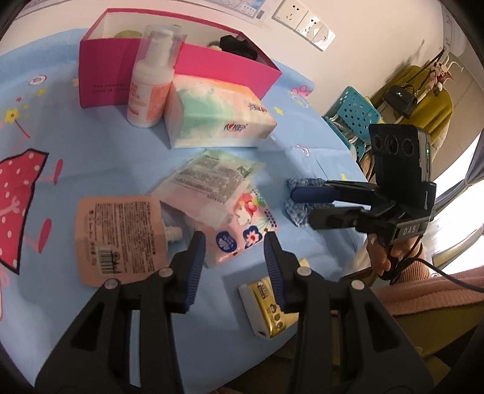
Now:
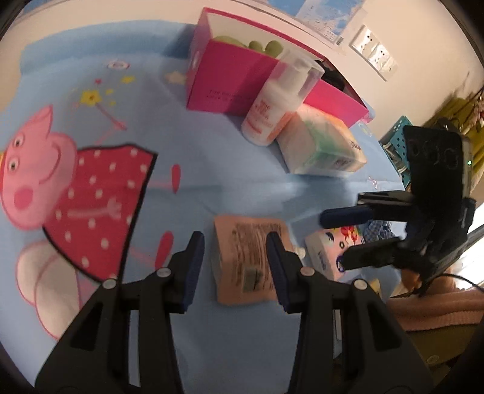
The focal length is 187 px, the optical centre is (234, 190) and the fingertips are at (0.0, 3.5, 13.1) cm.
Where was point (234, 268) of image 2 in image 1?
[87, 247]
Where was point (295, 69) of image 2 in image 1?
[154, 41]
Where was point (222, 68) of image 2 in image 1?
[98, 62]
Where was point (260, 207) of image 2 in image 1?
[131, 187]
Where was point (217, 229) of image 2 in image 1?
[78, 210]
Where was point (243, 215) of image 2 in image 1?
[110, 195]
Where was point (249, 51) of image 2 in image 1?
[119, 39]
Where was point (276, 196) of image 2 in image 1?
[150, 174]
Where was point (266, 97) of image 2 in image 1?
[133, 77]
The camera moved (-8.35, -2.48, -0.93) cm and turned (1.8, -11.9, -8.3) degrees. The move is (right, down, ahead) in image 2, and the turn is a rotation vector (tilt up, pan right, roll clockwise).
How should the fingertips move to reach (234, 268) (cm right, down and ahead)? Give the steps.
Match in image 1: (87, 247)
Lens distortion: too large to triangulate
Depth ≈ 12.0 cm
Right of the camera ≈ 0.0 cm
Down from the camera ≈ 5.3 cm
Offset = (right, down, depth) - fingertips = (0.0, 5.3, 12.0) - (0.0, 3.5, 13.1) = (0.0, 1.8, -1.1) cm
Between the fingers? maybe
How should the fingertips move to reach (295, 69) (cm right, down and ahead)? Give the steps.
Match in image 1: (154, 41)
Lens distortion: too large to triangulate
Depth ≈ 13.9 cm
Right of the camera ≈ 5.6 cm
Down from the camera ≈ -11.2 cm
Offset = (right, down, depth) - fingertips = (5.6, -11.2, 13.9) - (0.0, 3.5, 13.1) = (5.6, -14.7, 0.8) cm
Between the fingers? no
